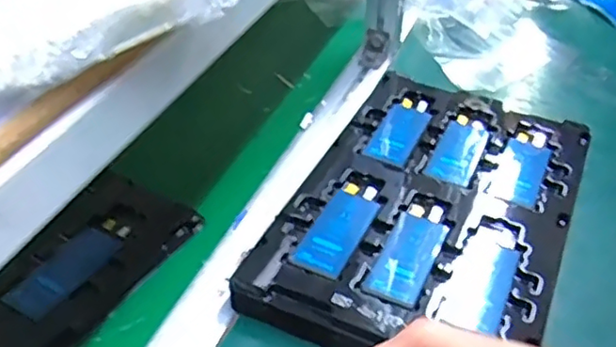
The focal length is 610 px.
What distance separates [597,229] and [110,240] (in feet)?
1.40

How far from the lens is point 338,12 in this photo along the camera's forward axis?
32.01 inches

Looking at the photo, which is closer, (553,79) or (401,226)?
(401,226)

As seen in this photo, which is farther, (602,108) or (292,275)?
(602,108)

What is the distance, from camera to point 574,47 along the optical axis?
792 millimetres

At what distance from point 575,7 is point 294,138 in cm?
50.7

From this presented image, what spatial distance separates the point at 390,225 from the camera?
51.2 cm

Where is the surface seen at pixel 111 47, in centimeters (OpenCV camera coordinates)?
(-9.6, -6.1, 31.2)

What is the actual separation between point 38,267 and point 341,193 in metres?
0.26

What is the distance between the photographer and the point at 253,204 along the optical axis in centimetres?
56.8

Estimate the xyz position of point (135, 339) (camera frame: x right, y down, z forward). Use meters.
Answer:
(-0.128, 0.125, 0.469)

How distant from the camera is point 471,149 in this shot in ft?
1.87

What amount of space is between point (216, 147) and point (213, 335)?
1.562 ft

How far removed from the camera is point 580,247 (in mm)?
519

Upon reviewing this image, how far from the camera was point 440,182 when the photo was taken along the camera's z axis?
54.5 centimetres

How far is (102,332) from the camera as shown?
18.47 inches

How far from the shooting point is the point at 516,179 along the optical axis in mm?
555

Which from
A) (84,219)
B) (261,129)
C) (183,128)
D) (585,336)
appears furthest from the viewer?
(183,128)

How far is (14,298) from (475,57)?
558 mm

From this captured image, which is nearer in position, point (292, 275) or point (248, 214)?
point (292, 275)

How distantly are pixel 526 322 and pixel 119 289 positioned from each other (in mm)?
314

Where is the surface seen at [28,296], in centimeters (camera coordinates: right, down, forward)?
(-21.2, 9.4, 48.6)

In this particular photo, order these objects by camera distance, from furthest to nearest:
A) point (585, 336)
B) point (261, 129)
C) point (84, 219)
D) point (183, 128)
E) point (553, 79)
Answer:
point (183, 128), point (553, 79), point (261, 129), point (84, 219), point (585, 336)
